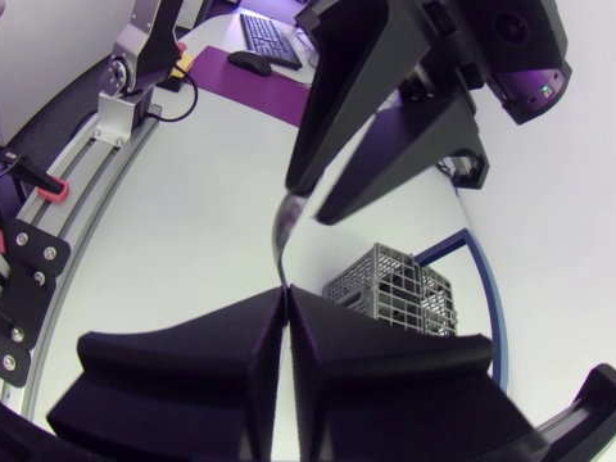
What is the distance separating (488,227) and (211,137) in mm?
801

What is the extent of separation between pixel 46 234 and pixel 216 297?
208 millimetres

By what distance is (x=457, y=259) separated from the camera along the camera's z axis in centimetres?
67.1

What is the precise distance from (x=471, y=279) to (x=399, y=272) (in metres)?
0.47

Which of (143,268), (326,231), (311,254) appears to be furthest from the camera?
(326,231)

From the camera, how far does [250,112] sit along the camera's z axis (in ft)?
1.86

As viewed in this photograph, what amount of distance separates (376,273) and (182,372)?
286mm

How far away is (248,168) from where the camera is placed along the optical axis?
0.47 m

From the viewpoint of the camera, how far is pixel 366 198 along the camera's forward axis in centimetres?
9.6

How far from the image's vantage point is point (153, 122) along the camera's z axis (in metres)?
0.38

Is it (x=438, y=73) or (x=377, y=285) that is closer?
(x=438, y=73)

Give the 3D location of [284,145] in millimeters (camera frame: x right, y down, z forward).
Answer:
(-46, -167, 555)

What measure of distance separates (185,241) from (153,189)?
91mm

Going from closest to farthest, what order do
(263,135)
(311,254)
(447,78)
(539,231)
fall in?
(447,78), (311,254), (263,135), (539,231)

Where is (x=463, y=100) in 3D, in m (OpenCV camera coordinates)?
(0.065, -0.052, 0.099)

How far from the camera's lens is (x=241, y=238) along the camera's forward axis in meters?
0.39

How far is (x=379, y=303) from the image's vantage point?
0.29 m

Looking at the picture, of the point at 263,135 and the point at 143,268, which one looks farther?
the point at 263,135

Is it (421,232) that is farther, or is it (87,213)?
(421,232)

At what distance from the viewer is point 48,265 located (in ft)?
0.64

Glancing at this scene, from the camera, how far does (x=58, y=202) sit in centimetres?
23.1

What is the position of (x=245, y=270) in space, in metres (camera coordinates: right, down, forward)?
(-0.079, 0.051, 0.367)

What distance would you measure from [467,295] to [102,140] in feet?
2.54
